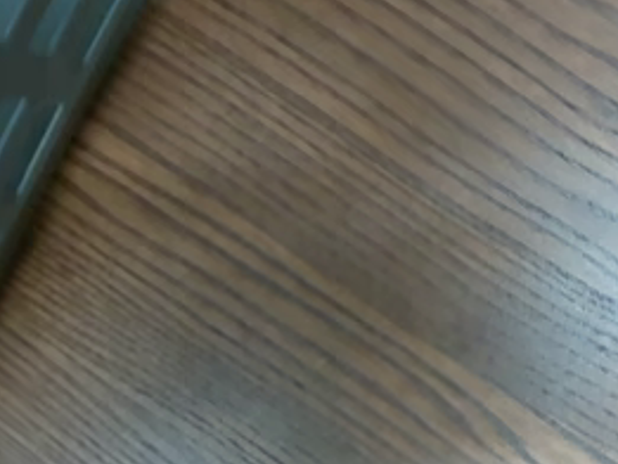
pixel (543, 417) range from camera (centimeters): 22.8
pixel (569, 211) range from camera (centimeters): 22.4
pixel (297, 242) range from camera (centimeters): 23.6
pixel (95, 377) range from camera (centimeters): 24.8
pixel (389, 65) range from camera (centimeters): 23.0
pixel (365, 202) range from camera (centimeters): 23.2
